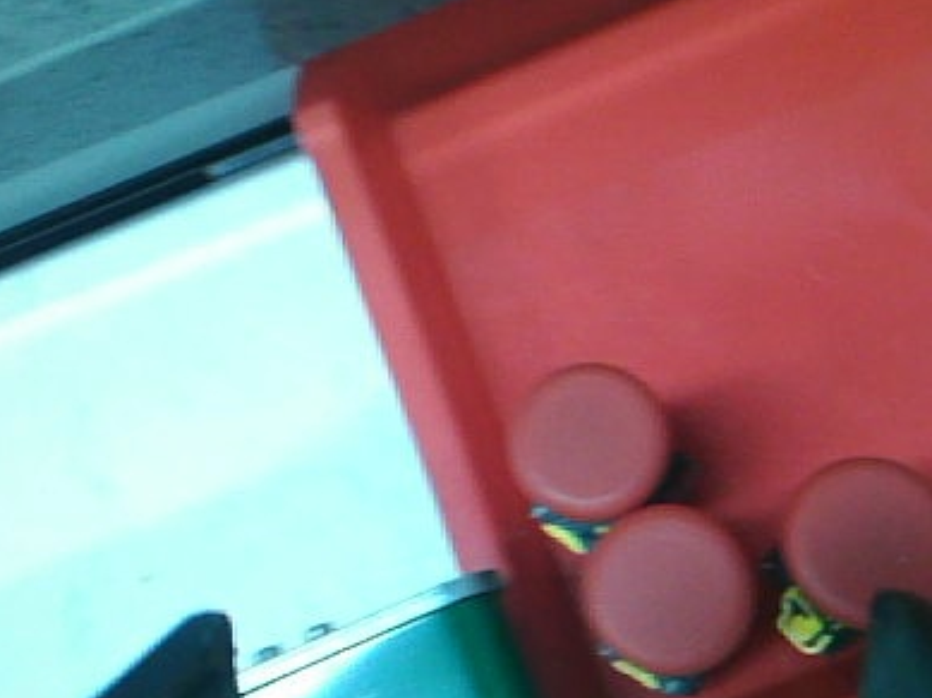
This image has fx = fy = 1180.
(1) Is the red button located at [664, 579] farther from the left or right edge of the photo?
Solution: left
(2) Would the centre of the photo get closer to the red button located at [664, 579] if the red button located at [664, 579] were nudged slightly rightward?
Solution: no
